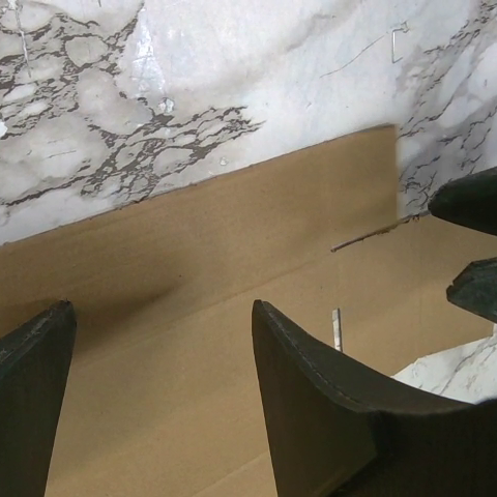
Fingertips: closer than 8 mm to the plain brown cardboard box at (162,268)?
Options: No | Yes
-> No
